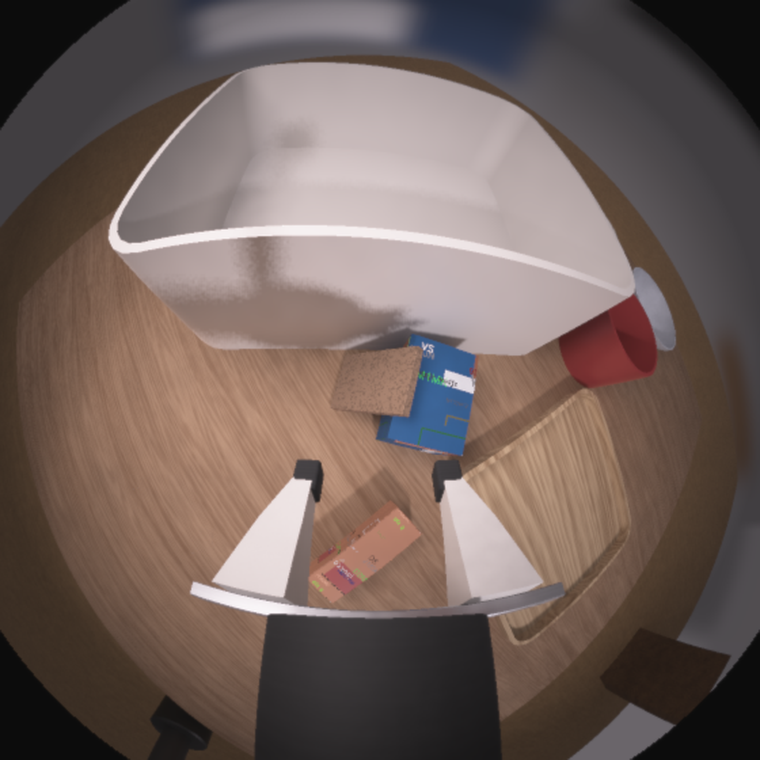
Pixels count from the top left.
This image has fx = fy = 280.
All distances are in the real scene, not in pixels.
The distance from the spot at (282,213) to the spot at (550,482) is 0.439 m.
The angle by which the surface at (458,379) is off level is 0°.
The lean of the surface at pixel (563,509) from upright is 90°.
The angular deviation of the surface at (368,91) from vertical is 0°.
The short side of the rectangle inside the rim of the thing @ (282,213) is 0.329 m.
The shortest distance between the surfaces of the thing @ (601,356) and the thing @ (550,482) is 0.011 m.
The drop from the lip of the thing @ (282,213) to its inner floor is 0.147 m.
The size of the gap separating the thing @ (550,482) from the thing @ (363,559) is 0.033 m.
